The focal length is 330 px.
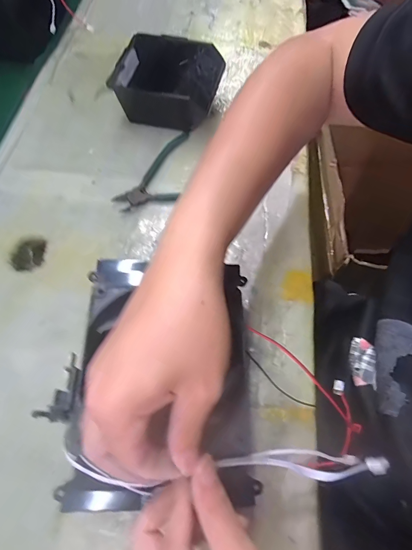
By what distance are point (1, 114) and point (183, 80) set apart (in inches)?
23.92

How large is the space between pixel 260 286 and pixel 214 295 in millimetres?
191

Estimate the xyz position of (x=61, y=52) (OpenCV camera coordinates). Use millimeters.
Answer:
(-243, -373, 551)

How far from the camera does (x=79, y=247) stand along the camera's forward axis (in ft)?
1.241

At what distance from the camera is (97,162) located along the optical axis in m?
0.440

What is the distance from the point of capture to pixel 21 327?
34.2cm

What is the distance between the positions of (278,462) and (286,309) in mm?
149

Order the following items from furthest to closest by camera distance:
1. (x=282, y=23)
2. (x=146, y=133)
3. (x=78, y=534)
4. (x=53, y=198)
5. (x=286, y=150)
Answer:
1. (x=282, y=23)
2. (x=146, y=133)
3. (x=53, y=198)
4. (x=78, y=534)
5. (x=286, y=150)

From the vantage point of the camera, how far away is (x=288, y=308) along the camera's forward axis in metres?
0.344

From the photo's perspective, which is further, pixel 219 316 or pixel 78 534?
pixel 78 534

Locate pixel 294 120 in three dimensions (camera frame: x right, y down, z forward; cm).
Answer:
(6.1, -10.7, 22.6)

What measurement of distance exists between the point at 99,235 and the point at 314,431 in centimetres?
30.4

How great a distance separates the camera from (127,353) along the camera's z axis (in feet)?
0.527

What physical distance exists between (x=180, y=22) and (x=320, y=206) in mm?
431

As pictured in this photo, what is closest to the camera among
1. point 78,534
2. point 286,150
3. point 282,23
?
point 286,150

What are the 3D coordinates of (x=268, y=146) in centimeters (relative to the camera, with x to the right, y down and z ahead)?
(4.0, -8.1, 20.8)

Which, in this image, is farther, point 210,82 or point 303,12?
point 303,12

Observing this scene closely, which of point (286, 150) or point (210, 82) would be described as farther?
point (210, 82)

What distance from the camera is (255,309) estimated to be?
34.6 centimetres

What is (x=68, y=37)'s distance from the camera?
1.865ft

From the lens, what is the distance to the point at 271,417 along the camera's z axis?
301 millimetres

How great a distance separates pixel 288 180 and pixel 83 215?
0.856ft

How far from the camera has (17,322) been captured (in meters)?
0.344
